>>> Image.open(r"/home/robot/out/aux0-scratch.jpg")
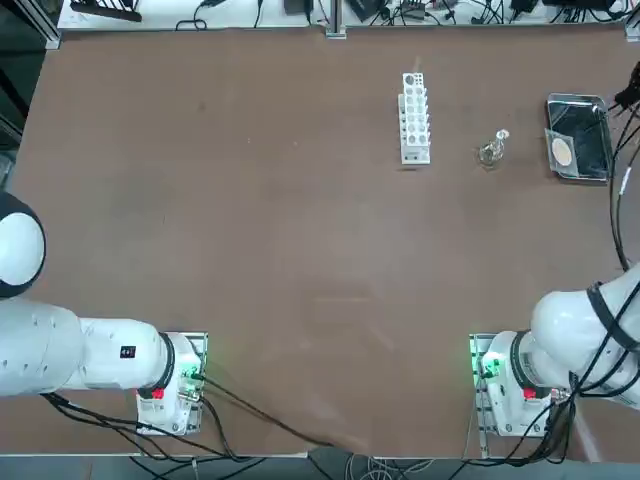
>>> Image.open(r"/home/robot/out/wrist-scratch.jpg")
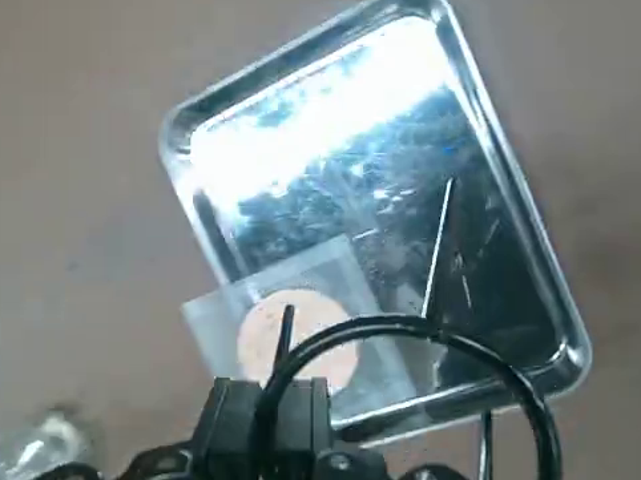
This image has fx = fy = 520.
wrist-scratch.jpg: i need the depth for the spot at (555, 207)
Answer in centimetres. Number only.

31.4

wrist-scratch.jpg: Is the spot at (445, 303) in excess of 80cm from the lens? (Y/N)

N

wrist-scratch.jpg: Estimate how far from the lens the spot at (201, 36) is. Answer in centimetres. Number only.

34.9

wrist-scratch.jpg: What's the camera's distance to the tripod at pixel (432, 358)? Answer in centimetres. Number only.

34.8

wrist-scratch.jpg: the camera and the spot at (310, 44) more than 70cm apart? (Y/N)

N

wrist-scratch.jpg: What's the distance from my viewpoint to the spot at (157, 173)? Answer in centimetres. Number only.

37.5

